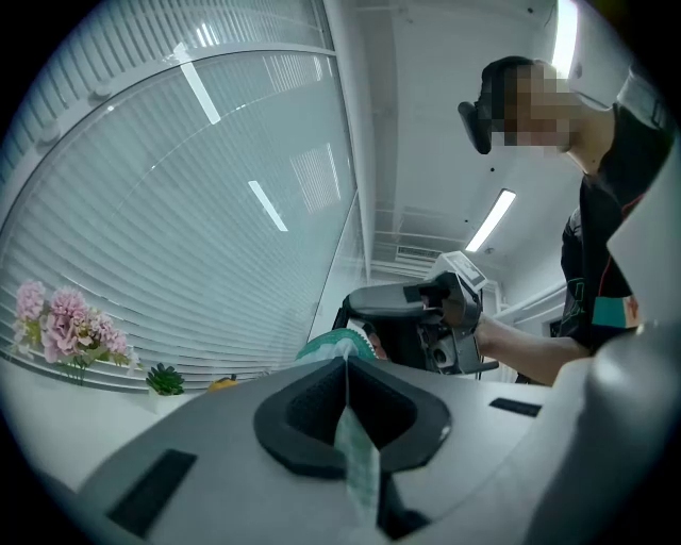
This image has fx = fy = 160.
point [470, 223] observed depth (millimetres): 2373
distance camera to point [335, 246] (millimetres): 1139
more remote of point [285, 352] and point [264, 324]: point [285, 352]
